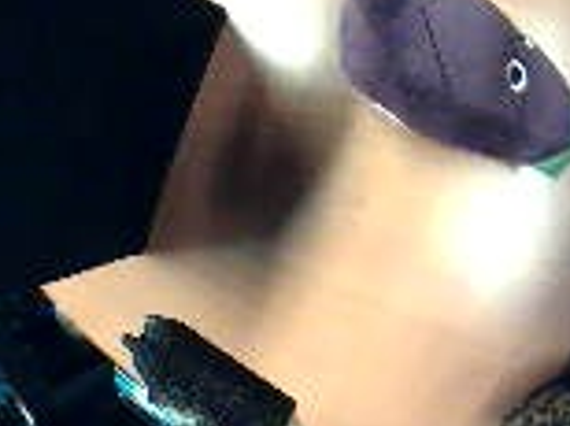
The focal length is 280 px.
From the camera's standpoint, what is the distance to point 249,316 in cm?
25.4

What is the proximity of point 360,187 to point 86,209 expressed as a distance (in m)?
0.219

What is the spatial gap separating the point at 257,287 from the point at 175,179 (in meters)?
0.133

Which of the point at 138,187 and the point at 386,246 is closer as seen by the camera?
the point at 386,246

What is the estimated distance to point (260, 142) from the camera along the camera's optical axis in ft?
0.736

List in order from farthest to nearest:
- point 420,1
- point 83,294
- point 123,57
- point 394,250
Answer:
point 83,294
point 394,250
point 123,57
point 420,1

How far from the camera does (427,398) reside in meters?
0.202

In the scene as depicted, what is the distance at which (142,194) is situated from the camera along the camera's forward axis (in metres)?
0.245

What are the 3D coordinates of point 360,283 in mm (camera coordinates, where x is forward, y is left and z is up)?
(212, -59, -54)

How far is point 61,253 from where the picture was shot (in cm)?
18.5

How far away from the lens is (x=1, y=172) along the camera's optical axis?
111 millimetres

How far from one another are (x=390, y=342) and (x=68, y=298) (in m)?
0.505

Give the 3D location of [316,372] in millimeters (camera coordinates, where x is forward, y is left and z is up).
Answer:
(237, -33, -145)

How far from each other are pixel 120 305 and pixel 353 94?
377mm

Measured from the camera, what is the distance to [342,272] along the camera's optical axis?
0.217 m

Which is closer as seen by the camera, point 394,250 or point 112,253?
point 394,250

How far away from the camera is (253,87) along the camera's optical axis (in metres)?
0.218

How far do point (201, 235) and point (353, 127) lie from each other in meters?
0.168

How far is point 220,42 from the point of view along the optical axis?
0.727 ft

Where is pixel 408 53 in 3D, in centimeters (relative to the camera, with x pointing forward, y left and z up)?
(10.7, -5.7, 6.8)

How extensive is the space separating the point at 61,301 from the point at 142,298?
0.270 metres

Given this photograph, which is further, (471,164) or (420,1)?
(471,164)

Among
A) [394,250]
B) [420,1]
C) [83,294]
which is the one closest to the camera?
[420,1]
